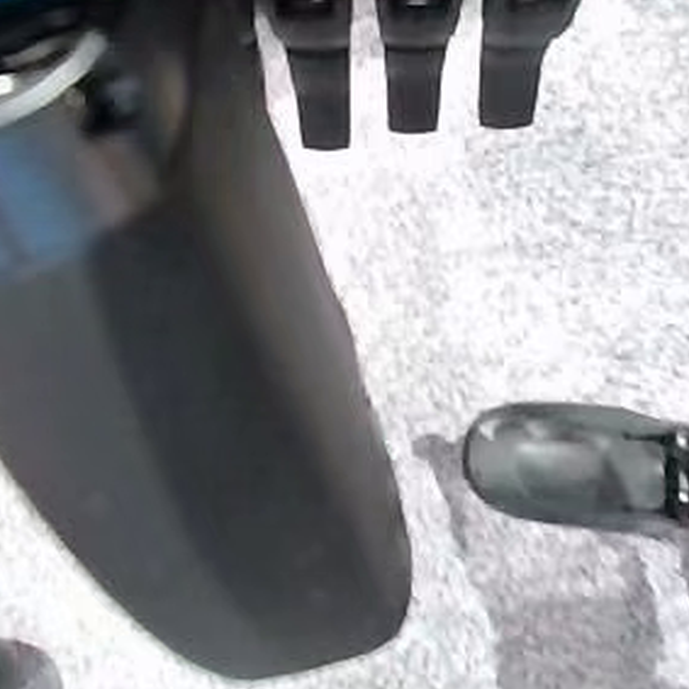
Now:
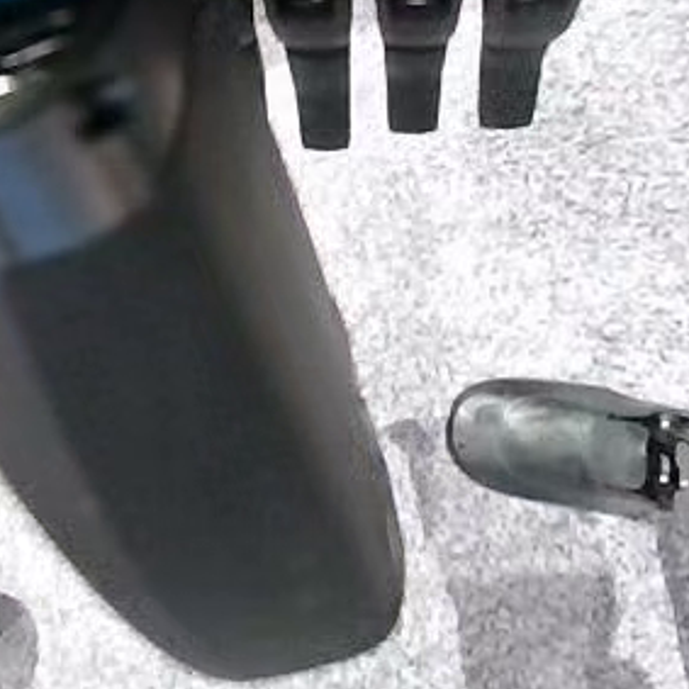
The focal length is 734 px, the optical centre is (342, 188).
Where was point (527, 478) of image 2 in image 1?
[545, 502]
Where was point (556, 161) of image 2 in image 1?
[558, 183]
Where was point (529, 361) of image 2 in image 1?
[542, 383]
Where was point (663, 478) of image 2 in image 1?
[682, 496]
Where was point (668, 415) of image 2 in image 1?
[684, 432]
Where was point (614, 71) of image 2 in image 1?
[610, 91]
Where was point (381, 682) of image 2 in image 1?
out of view
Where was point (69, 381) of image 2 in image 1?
on the gripper
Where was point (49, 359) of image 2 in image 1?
on the gripper
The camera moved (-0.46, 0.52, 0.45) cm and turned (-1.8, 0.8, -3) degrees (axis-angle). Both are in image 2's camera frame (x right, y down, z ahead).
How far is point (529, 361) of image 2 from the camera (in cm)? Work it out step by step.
In image 1: (542, 383)
Lens distortion: small
With the camera's turn undone = (542, 383) rotated by (1.8, -0.8, 3) degrees = (520, 368)
Disparity in x = 520 - 529 = -9 px, too small to triangulate
Estimated depth ≈ 44.0 cm
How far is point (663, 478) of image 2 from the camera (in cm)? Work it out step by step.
In image 1: (682, 496)
Lens distortion: small
With the camera's turn undone = (682, 496) rotated by (1.8, -0.8, 3) degrees = (650, 484)
Disparity in x = 650 - 663 = -13 px
Pixels from centre = 650 - 342 = 308 px
Depth = (focal length × move right - pixels from centre × move ahead) / disparity = (734 × (-0.46) - 308 × 0.45) / (-13) = (-337.64 - 138.6) / (-13) = -476.24 / (-13) = 36.6 cm
